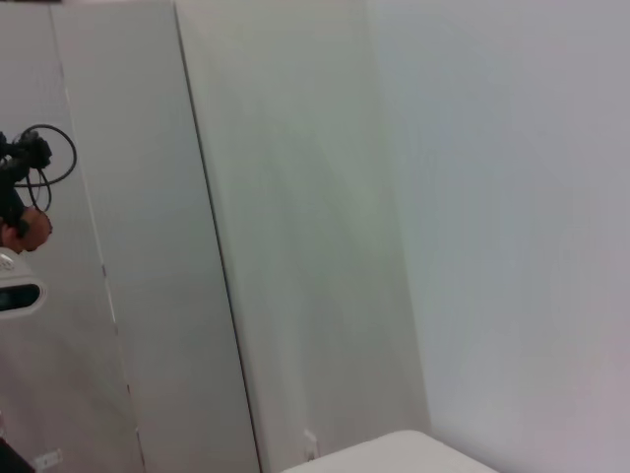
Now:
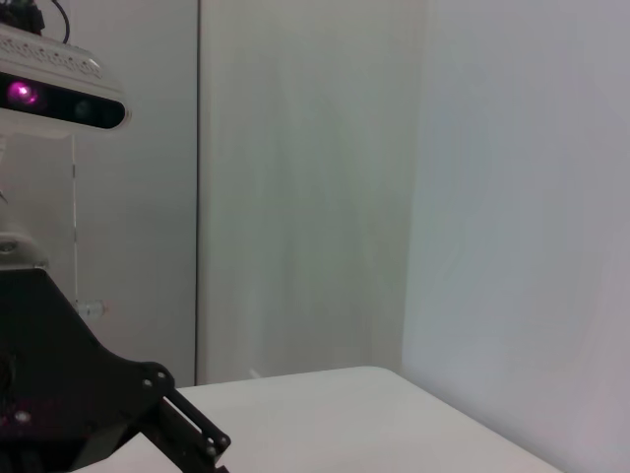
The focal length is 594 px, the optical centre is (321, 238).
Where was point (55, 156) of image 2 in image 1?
[87, 261]
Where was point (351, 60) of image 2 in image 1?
[336, 129]
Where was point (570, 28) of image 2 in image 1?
[505, 100]
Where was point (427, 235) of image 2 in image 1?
[427, 298]
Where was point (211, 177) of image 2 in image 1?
[233, 252]
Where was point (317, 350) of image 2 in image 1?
[362, 407]
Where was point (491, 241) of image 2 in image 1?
[483, 301]
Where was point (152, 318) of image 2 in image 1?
[204, 396]
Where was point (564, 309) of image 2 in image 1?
[560, 362]
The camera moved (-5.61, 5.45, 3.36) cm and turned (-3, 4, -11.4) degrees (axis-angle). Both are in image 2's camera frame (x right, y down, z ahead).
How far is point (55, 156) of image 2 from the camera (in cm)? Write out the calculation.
In image 1: (87, 261)
Lens distortion: small
With the camera's turn undone = (87, 261) rotated by (3, -4, 11.4) degrees = (41, 178)
Shift in y = 178 - 156 = 22 px
Pixels from centre = 178 - 238 = -60 px
Depth = (focal length * move down - pixels from centre * move ahead) / shift = (594 * 5.45 - (-60) * 3.36) / 22 = (3237.3 - (-201.6)) / 22 = 3438.9 / 22 = 156.3 cm
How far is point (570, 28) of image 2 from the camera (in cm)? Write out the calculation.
In image 1: (505, 100)
Lens distortion: small
With the camera's turn undone = (505, 100) rotated by (3, -4, 11.4) degrees = (489, 105)
Shift in x = 489 - 570 = -81 px
Pixels from centre = 489 - 321 = 168 px
Depth = (focal length * move right - pixels from centre * move ahead) / shift = (594 * (-5.61) - 168 * 3.36) / (-81) = (-3332.34 - 564.48) / (-81) = -3896.82 / (-81) = 48.1 cm
